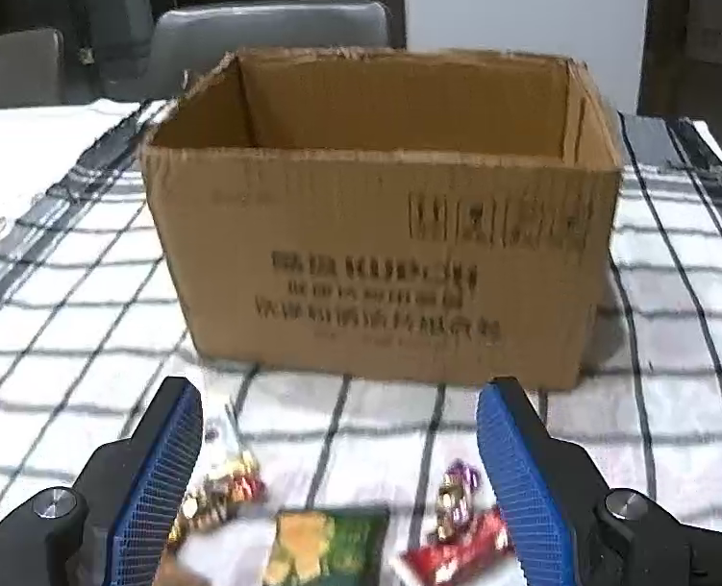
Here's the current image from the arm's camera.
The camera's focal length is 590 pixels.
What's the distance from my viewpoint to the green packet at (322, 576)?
237mm
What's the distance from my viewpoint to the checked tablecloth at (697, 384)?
322mm
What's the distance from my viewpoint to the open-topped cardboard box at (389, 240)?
276mm
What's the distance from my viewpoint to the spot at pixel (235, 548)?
270mm
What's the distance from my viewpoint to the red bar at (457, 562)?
243mm
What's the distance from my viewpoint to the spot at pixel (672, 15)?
2821mm
